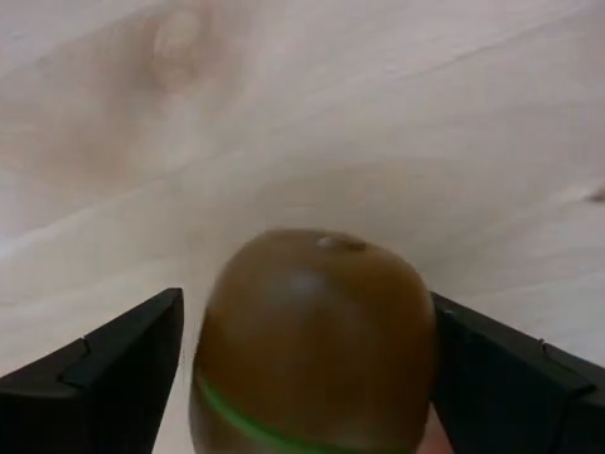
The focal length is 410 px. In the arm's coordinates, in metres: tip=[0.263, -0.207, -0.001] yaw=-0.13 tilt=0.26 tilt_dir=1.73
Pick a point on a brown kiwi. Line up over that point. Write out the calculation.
Brown kiwi: pixel (314, 341)
Going straight down, the gripper lands at: (286, 302)
Error right in the picture ≈ 0.005 m
Error up in the picture ≈ 0.002 m
Picture right, in the arm's axes = (cos(yaw), sin(yaw)) = (cos(-0.13), sin(-0.13)) = (0.992, -0.130)
Picture up, in the arm's axes = (-sin(yaw), cos(yaw)) = (0.130, 0.992)
Move = error right × picture right + error up × picture up = 0.005 × (0.992, -0.130) + 0.002 × (0.130, 0.992) = (0.005, 0.001) m
Target = tip + move = (0.263, -0.207) + (0.005, 0.001) = (0.268, -0.206) m
Length of the move = √(0.005² + 0.001²) = 0.005 m
Lined up before the move (within 0.02 m)? 0.005 < 0.02, so yes
